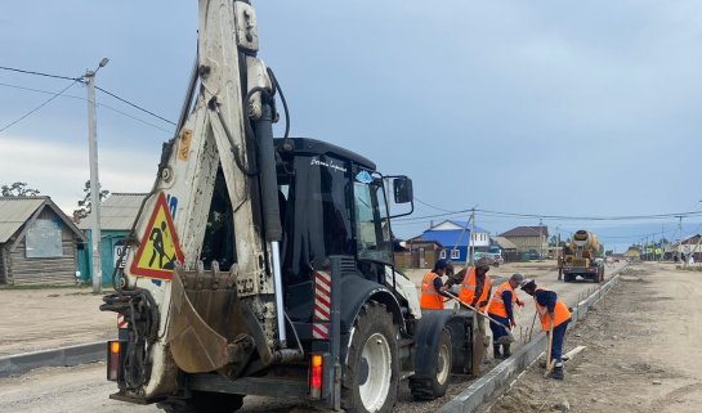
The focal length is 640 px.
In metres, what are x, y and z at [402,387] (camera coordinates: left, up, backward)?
(-0.62, -2.20, -7.71)

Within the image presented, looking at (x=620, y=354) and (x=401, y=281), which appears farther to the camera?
(x=620, y=354)

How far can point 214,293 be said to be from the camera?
4908 mm

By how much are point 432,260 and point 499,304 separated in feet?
159

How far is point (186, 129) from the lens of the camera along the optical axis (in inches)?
208

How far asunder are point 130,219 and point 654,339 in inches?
1020

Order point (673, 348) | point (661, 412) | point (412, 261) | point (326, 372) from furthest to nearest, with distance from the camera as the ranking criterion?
point (412, 261) → point (673, 348) → point (661, 412) → point (326, 372)

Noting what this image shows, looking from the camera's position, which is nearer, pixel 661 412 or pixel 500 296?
pixel 661 412

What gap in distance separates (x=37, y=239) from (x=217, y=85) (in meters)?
26.7

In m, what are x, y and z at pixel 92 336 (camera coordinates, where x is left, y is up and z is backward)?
(4.84, -2.44, -12.21)

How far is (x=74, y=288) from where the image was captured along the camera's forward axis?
1009 inches

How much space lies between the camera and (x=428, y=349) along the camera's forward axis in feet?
22.5

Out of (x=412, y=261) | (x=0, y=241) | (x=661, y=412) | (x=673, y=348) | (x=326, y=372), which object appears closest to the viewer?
(x=326, y=372)

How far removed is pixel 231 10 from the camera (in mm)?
5153

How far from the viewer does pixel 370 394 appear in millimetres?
5569

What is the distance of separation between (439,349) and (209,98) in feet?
12.2

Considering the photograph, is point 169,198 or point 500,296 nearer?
point 169,198

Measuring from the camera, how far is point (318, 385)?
4.74 m

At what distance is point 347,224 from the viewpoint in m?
5.93

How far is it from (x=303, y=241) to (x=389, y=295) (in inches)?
37.9

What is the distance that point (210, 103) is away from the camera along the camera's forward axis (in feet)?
16.9

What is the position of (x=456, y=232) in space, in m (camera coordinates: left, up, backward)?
(-11.70, -2.86, -70.82)

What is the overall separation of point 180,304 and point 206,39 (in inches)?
83.3
